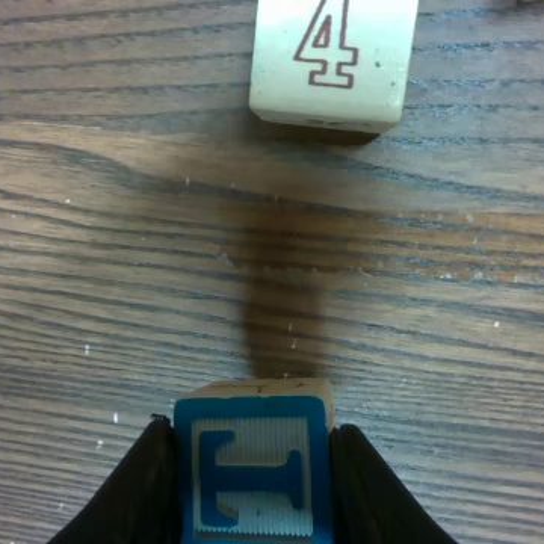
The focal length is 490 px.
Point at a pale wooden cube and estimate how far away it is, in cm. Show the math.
Location: (333, 44)
Endpoints: (255, 53), (407, 67)
Size in pixels = √((407 - 255)² + (67 - 53)²) = 153 px
Real size ≈ 2.9 cm
Distance = focal length · real size / size in pixels = 490 · 2.9 / 153 = 9.3 cm
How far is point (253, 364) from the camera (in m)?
0.14
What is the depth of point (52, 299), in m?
0.14
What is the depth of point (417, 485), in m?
0.14
